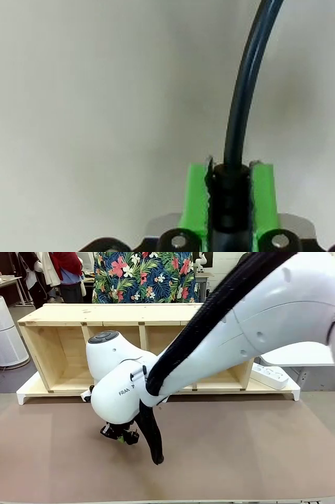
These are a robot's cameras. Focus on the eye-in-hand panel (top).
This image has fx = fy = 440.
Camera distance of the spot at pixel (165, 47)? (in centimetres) 17.0 centimetres or so.
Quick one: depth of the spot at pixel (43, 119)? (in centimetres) The spot at pixel (43, 119) sits about 18.9 centimetres away.
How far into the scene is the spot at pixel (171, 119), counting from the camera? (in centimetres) That's 18.3 centimetres.
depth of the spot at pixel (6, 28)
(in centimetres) The depth is 17.3 centimetres.
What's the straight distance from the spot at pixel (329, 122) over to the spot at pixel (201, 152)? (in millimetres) 56 millimetres
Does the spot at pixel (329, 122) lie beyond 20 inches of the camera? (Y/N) N
